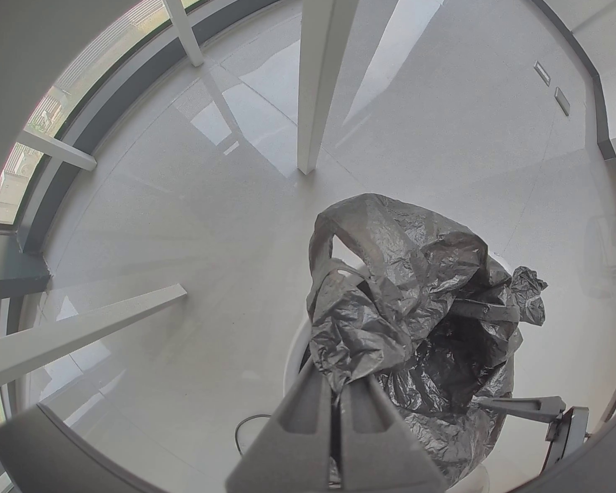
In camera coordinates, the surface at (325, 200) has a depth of 0.397 meters.
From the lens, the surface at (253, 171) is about 0.387 meters away.
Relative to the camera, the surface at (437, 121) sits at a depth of 0.407 meters.
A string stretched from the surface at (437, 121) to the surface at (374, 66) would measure 0.201 meters.
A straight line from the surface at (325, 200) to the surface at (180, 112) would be 0.365 meters long.
